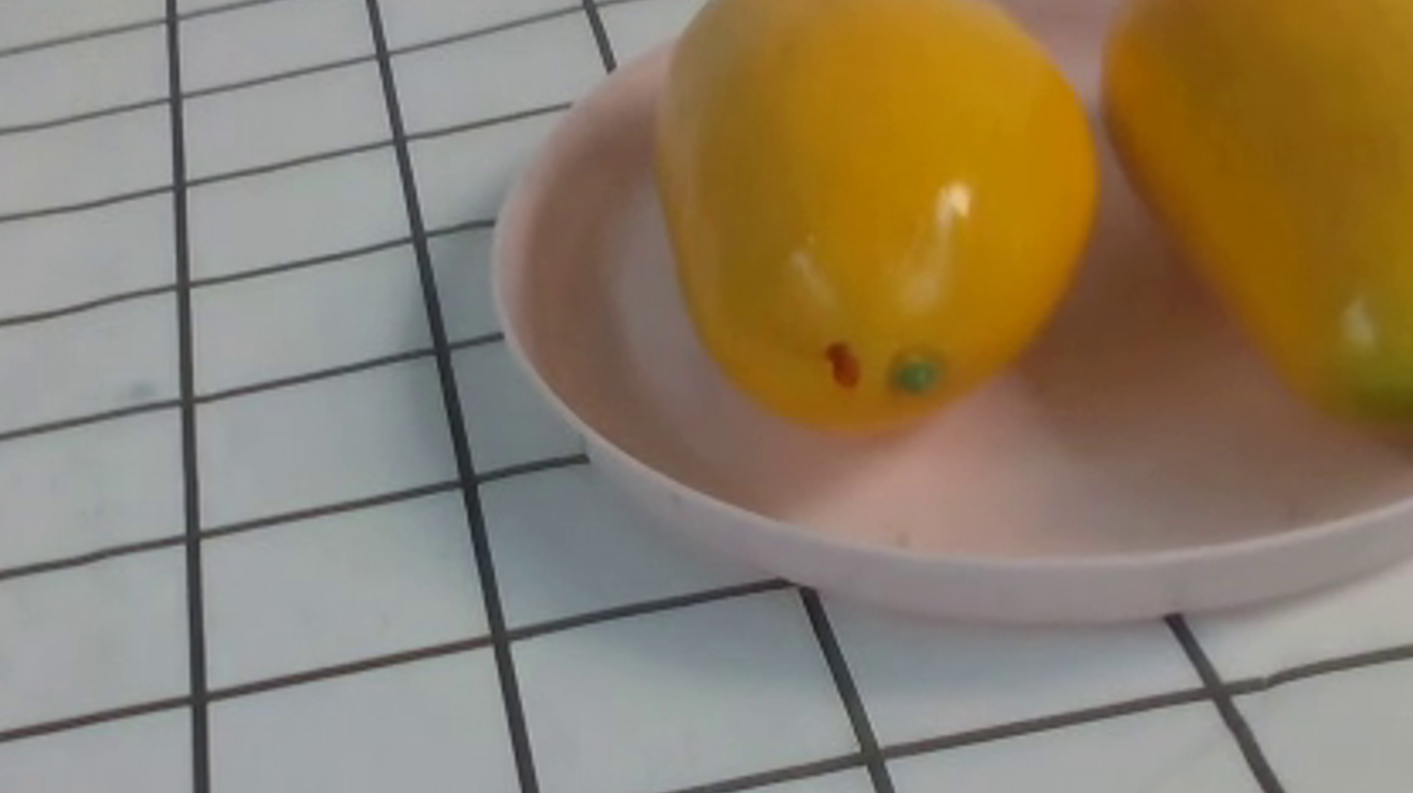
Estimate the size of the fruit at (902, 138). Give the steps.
True size ≈ 7.0 cm
Edge pixels: (703, 338), (1017, 24)
Size in the image = √((1017 - 703)² + (338 - 24)²) = 444 px
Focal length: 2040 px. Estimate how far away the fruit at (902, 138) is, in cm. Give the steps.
Depth = focal length × true size / size in the image = 2040 × 7.0 / 444 = 32.2 cm
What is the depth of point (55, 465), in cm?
39.5
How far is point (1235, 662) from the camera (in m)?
0.30
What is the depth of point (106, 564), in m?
0.37
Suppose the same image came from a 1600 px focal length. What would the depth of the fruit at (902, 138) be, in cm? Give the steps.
Depth = focal length × true size / size in the image = 1600 × 7.0 / 444 = 25.2 cm
